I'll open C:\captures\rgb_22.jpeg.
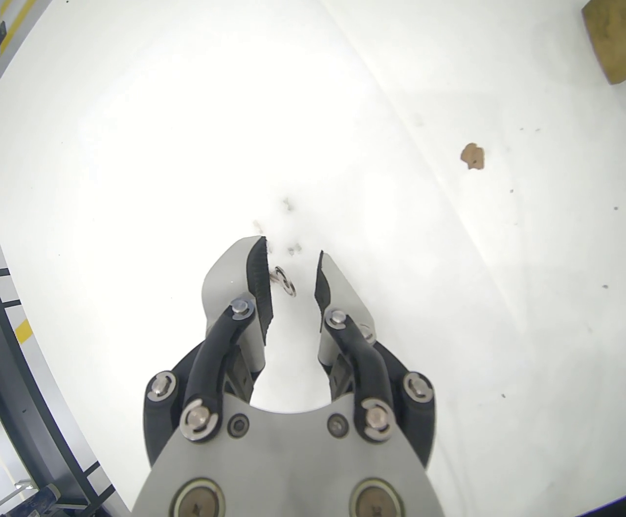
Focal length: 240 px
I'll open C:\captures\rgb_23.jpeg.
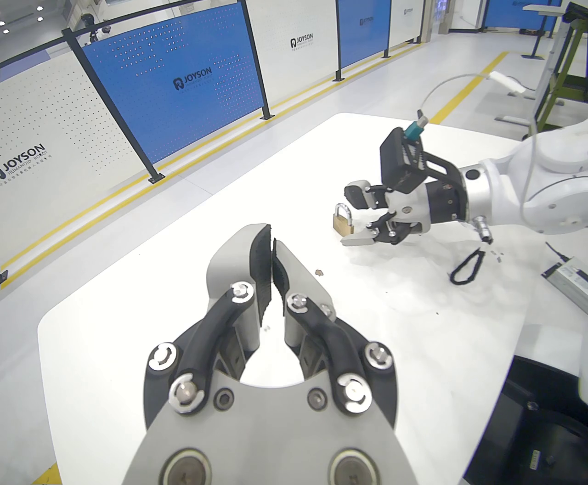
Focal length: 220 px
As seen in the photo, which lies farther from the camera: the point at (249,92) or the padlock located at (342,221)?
The point at (249,92).
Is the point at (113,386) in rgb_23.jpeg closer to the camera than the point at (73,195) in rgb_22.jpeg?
No.
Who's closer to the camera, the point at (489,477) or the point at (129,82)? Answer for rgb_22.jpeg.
The point at (489,477).
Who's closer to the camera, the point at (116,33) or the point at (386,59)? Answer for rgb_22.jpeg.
The point at (386,59).
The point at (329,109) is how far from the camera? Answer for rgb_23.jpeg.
~241.4 cm.
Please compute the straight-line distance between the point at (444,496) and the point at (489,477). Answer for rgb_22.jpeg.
~3.1 cm.
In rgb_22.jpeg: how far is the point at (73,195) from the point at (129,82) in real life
~10.6 cm.
